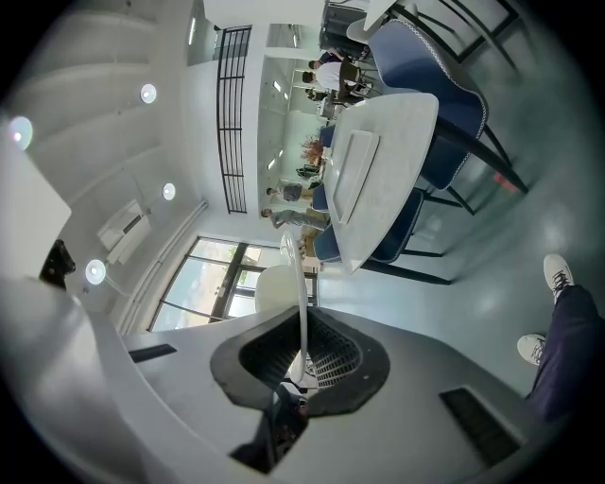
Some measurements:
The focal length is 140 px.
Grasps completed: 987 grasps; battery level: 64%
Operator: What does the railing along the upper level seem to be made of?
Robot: It seems to be made of dark-painted metal bars.
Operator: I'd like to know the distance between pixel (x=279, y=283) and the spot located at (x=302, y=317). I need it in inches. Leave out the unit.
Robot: 1.3
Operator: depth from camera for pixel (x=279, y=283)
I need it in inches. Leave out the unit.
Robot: 4.5
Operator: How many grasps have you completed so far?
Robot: I have completed 987 grasps.
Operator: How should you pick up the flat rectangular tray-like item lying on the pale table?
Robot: Grip it gently by its raised edge and keep it level as you lift.
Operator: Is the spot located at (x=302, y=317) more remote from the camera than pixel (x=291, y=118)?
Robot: nope
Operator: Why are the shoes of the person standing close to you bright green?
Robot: They aren't green; they're whitish.
